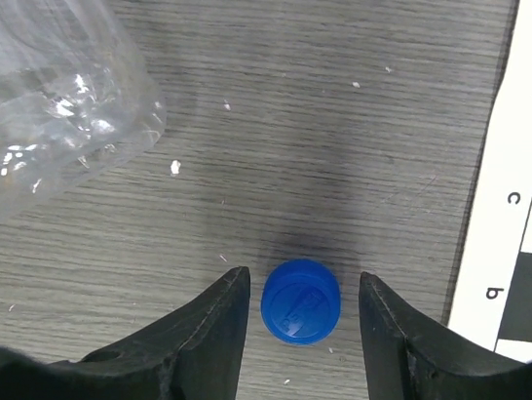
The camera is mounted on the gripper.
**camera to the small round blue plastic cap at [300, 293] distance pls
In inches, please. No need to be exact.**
6 inches

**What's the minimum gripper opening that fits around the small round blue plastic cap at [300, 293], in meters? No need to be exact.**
0.03 meters

